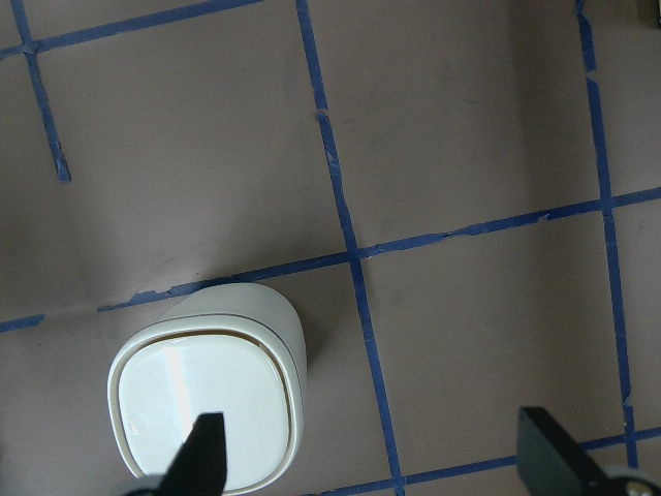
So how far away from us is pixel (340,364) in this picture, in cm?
46.5 centimeters
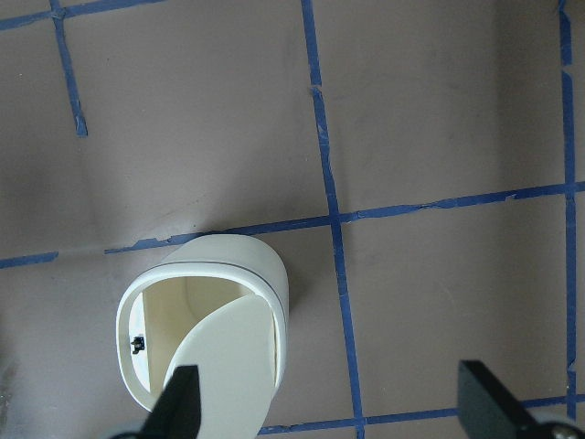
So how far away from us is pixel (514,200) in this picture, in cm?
42.7 centimeters
